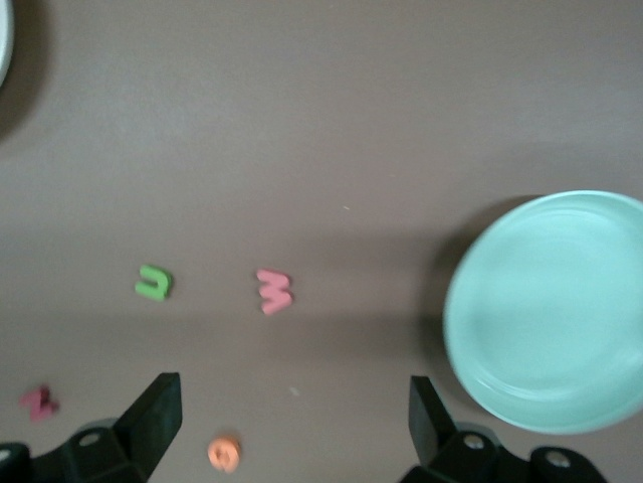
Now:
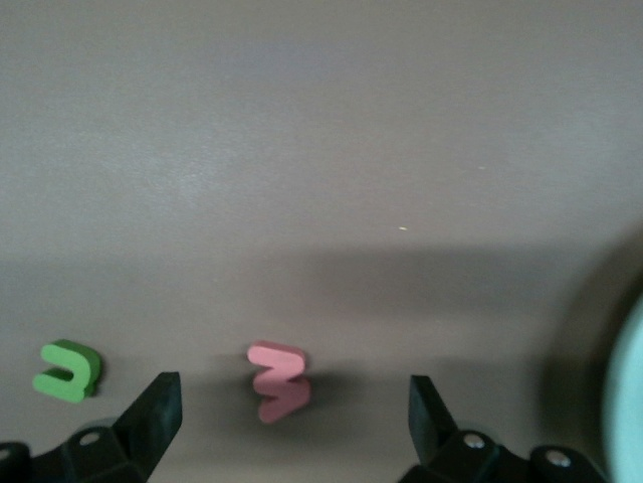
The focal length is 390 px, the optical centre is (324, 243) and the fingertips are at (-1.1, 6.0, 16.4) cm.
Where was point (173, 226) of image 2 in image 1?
[215, 202]
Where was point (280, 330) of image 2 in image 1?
[275, 262]
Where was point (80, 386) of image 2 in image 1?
[162, 292]
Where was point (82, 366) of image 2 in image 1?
[163, 280]
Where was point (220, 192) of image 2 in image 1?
[243, 183]
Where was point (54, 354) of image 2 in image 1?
[147, 271]
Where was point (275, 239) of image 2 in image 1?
[274, 212]
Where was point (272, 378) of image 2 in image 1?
[270, 289]
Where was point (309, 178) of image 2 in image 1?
[294, 178]
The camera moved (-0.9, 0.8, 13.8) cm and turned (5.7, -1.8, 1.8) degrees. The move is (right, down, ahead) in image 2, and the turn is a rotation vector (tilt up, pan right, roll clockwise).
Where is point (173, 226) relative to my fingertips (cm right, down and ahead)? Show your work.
Match in image 1: (215, 202)
Lens distortion: small
Without the rotation = (215, 202) rotated by (-5.7, 1.8, -1.8) degrees = (228, 244)
Disparity in x = 228 - 173 = 55 px
Pixels from centre = 228 - 324 = -96 px
Depth = (focal length * move right - pixels from centre * move ahead) / disparity = (390 * (-0.9) - (-96) * 13.8) / 55 = (-351 - (-1324.8)) / 55 = 973.8 / 55 = 17.7 cm
Right of the camera = (x - centre x) * depth / focal length = (173 - 324) * 17.7 / 390 = -6.9 cm
Down from the camera = (y - centre y) * depth / focal length = (226 - 243) * 17.7 / 390 = -0.8 cm
Offset = (right, down, depth) - fingertips = (-6.9, -0.8, 17.7) - (-1.1, 6.0, 16.4) = (-5.8, -6.8, 1.3) cm
If I closed now, would that point be between the fingertips? no
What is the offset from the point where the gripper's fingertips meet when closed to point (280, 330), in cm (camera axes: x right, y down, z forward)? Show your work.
Match in image 1: (275, 262)
Lens distortion: small
Without the rotation = (275, 262) rotated by (-5.7, 1.8, -1.8) degrees = (288, 302)
Disparity in y = 302 - 330 = -28 px
Pixels from centre = 302 - 243 = 59 px
Depth = (focal length * move down - pixels from centre * move ahead) / disparity = (390 * 0.8 - 59 * 13.8) / (-28) = (312 - 814.2) / (-28) = -502.2 / (-28) = 17.9 cm
Right of the camera = (x - centre x) * depth / focal length = (280 - 324) * 17.9 / 390 = -2.0 cm
Down from the camera = (y - centre y) * depth / focal length = (330 - 243) * 17.9 / 390 = 4.0 cm
Offset = (right, down, depth) - fingertips = (-2.0, 4.0, 17.9) - (-1.1, 6.0, 16.4) = (-0.9, -2.0, 1.5) cm
If I closed now, would that point be between the fingertips? no
